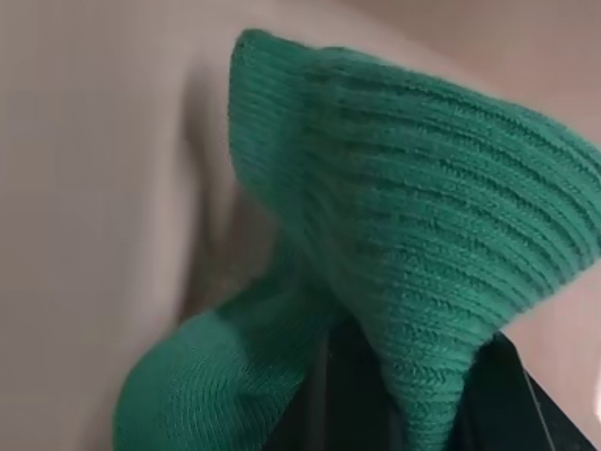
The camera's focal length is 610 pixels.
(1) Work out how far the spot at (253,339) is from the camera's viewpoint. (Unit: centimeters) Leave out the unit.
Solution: 11
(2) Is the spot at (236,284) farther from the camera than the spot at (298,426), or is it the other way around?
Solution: spot at (236,284)
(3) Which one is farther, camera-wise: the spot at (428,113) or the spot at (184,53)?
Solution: spot at (184,53)
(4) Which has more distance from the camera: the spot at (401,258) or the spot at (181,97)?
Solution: spot at (181,97)
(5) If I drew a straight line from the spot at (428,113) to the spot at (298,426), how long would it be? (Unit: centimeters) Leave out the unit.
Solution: 4
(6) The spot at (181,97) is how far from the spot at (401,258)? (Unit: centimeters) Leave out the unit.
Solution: 9
